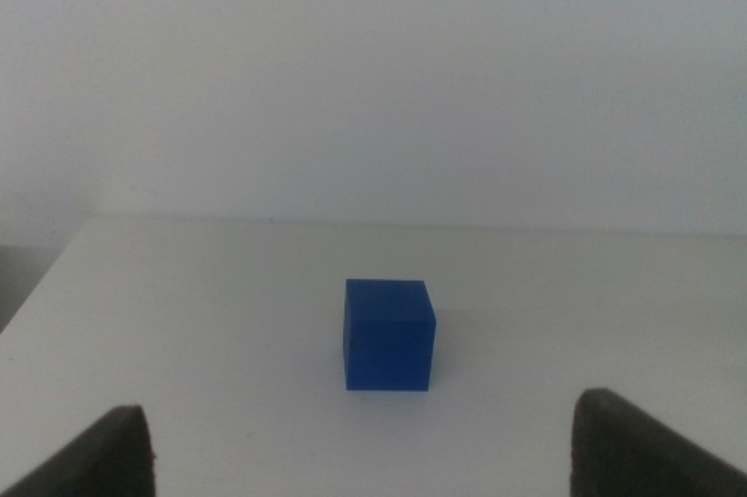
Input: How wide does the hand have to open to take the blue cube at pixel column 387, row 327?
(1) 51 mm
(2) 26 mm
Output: 1
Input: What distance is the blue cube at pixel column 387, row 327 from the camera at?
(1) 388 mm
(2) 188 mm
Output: 1
